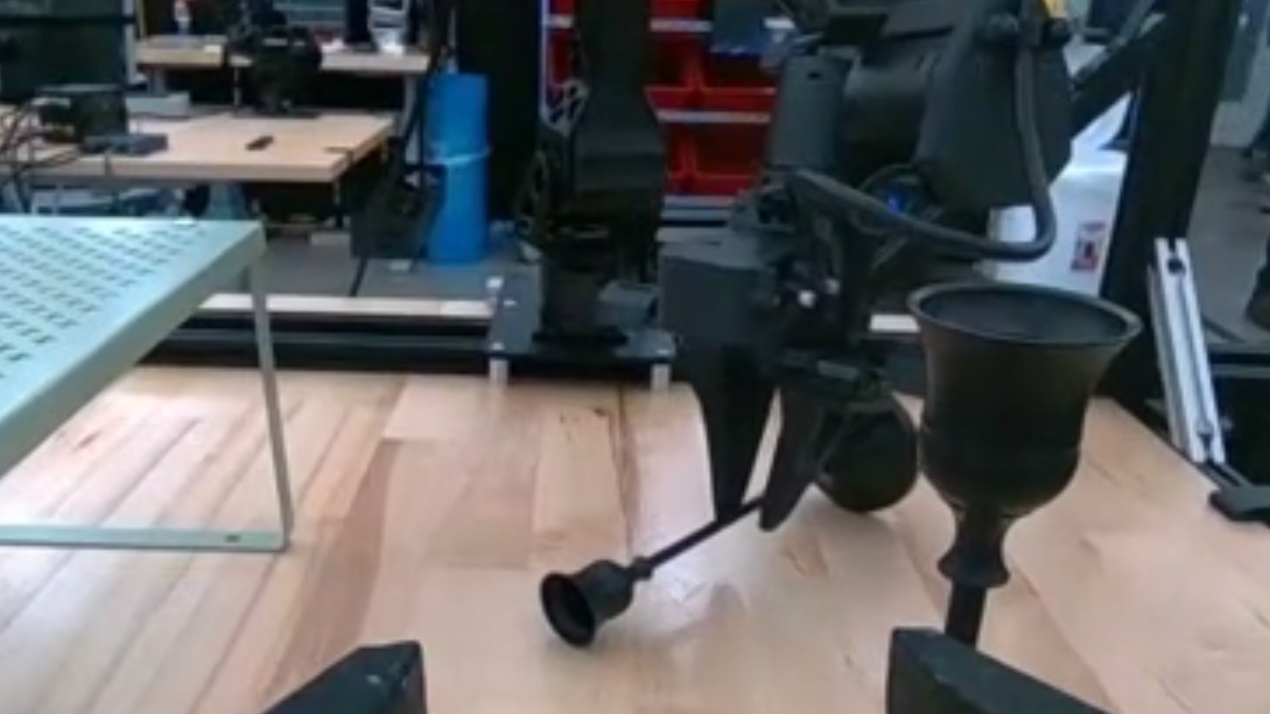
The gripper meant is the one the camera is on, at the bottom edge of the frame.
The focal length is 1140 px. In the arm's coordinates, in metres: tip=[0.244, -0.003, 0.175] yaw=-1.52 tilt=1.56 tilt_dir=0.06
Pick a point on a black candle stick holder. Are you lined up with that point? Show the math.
Black candle stick holder: at (638, 565)
Going straight down, the gripper lands: below the image
Error right in the image: about 0.024 m
Error up in the image: about 0.327 m
Image right, in the arm's axes = (cos(yaw), sin(yaw)) = (cos(-1.52), sin(-1.52)) = (0.051, -0.999)
Image up, in the arm's axes = (-sin(yaw), cos(yaw)) = (0.999, 0.051)
Move = error right * image right + error up * image up = 0.024 * (0.051, -0.999) + 0.327 * (0.999, 0.051) = (0.328, -0.007) m
New position = tip + move = (0.244, -0.003) + (0.328, -0.007) = (0.572, -0.010) m
Distance to move = sqrt(0.328^2 + (-0.007)^2) = 0.328 m
Lined up (within 0.02 m)? 0.328 >= 0.02, so no
